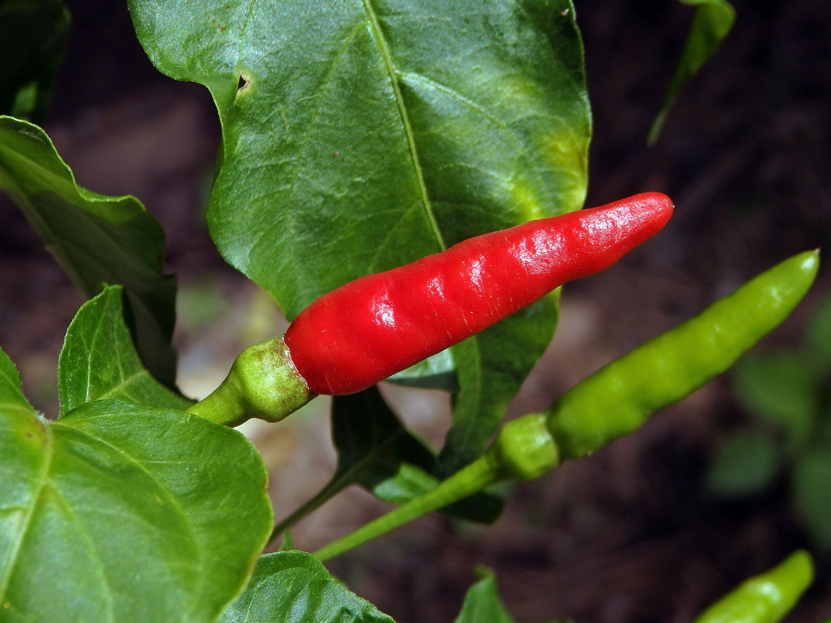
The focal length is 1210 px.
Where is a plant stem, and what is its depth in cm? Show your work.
Pixel: (422, 504)
Edges: (316, 557), (498, 464)
Apparent size = sqrt((498 - 316)**2 + (557 - 464)**2) = 204 px
Real size ~ 2.2 cm
Depth = focal length * real size / apparent size = 1210 * 2.2 / 204 = 13.0 cm
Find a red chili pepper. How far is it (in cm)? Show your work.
Pixel: (458, 292)
Edges: (295, 362), (670, 203)
Apparent size = sqrt((670 - 295)**2 + (362 - 203)**2) = 407 px
Real size ~ 3.8 cm
Depth = focal length * real size / apparent size = 1210 * 3.8 / 407 = 11.3 cm
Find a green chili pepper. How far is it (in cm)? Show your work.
Pixel: (618, 392)
Edges: (319, 558), (818, 263)
Apparent size = sqrt((818 - 319)**2 + (558 - 263)**2) = 580 px
Real size ~ 6.1 cm
Depth = focal length * real size / apparent size = 1210 * 6.1 / 580 = 12.7 cm
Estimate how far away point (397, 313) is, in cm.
11.2
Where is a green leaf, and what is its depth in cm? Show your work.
Pixel: (383, 460)
Edges: (332, 437), (500, 511)
Apparent size = sqrt((500 - 332)**2 + (511 - 437)**2) = 184 px
Real size ~ 2.2 cm
Depth = focal length * real size / apparent size = 1210 * 2.2 / 184 = 14.5 cm
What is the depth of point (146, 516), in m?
0.10
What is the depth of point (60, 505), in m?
0.10
